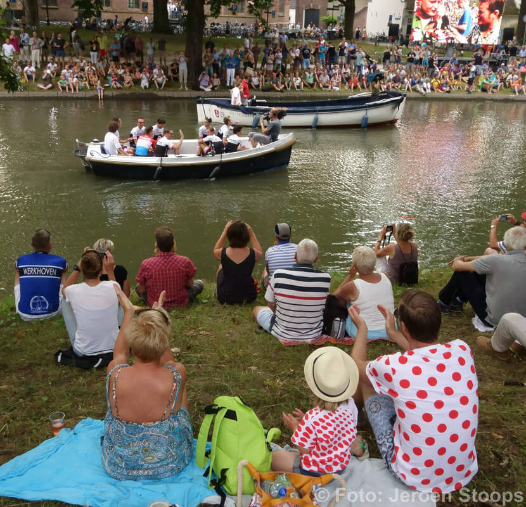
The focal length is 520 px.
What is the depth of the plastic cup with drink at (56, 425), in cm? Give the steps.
Opposite edges: (56, 411), (56, 436)
Physical size ≈ 16.8 cm
Size in the image = 436 - 411 = 25 px
Distance from the camera = focal length * physical size / size in the image = 520 * 16.8 / 25 = 349.4 cm
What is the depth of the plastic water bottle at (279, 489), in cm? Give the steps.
Opposite edges: (276, 477), (276, 498)
Physical size ≈ 11.1 cm
Size in the image = 498 - 477 = 21 px
Distance from the camera = focal length * physical size / size in the image = 520 * 11.1 / 21 = 274.9 cm
